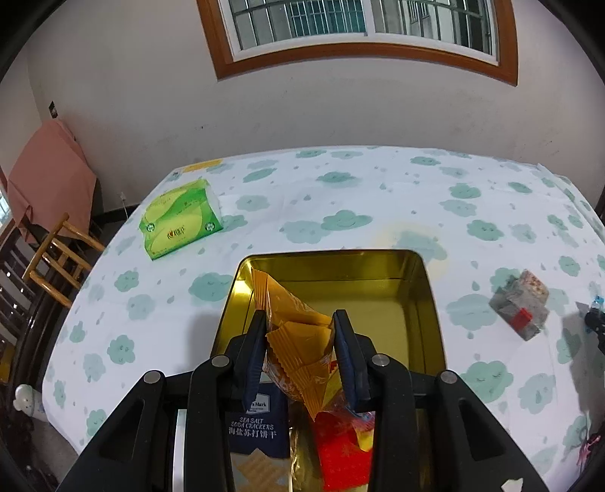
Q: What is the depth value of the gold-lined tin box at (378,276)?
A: ~23.3cm
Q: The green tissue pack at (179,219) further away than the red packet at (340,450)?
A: Yes
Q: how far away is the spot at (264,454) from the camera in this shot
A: ~11.6cm
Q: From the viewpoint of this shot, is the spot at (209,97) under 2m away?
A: Yes
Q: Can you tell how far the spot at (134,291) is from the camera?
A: ~29.0cm
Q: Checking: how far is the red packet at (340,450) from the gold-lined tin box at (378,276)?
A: ~17.0cm
